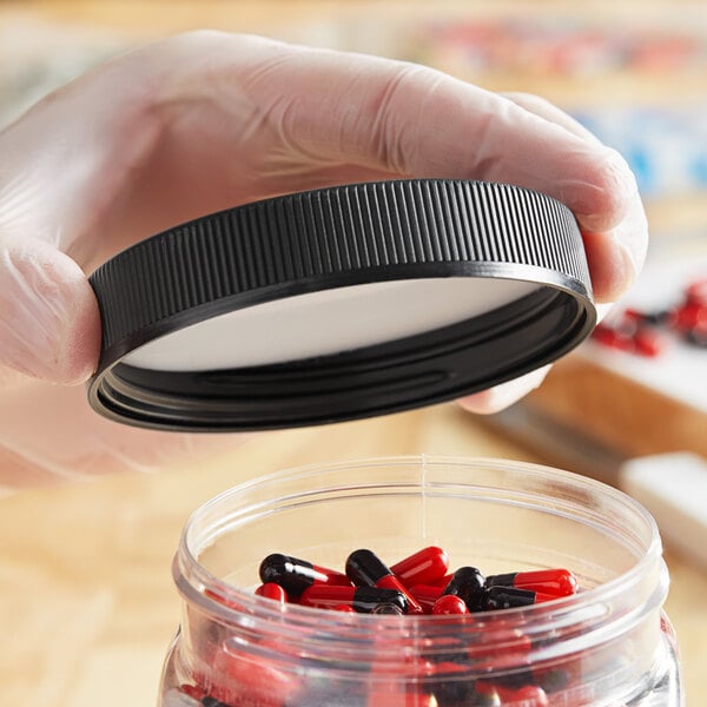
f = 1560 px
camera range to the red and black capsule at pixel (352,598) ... 29.4 centimetres
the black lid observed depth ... 31.8 centimetres
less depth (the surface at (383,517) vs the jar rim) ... the jar rim
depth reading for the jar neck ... 25.4 centimetres
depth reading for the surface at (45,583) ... 39.8 centimetres
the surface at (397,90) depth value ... 34.8 centimetres
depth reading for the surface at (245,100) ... 37.6 centimetres
